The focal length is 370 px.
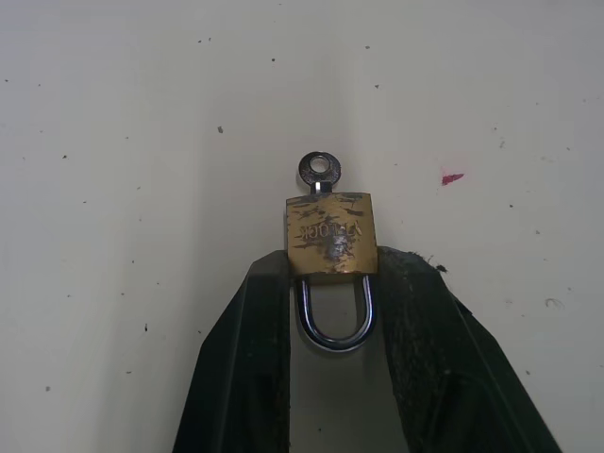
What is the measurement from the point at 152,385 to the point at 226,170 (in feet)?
0.208

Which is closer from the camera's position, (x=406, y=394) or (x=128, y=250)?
(x=406, y=394)

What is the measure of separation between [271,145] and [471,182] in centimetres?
6.2

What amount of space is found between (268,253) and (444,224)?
0.051 meters

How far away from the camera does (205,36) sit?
0.136 meters

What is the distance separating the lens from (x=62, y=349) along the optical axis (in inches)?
3.82

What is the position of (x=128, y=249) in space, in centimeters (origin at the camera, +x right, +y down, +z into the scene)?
(-5.0, 0.6, 10.7)

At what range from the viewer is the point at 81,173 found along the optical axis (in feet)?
0.385

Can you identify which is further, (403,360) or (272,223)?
(272,223)

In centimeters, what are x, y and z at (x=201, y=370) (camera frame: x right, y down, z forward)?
(-1.7, 2.5, 6.4)

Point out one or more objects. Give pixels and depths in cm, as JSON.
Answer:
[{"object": "small brass padlock", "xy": [328, 234], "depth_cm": 9.4}, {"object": "small silvery key", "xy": [319, 172], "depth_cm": 11.7}]

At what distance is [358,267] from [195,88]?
0.085 metres

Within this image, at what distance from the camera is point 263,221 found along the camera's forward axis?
109 millimetres

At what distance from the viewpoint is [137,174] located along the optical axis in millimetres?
116

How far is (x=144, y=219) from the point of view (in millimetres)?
110

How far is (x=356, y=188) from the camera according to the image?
11.2cm

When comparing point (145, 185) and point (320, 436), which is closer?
point (320, 436)

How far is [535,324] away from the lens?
96 millimetres
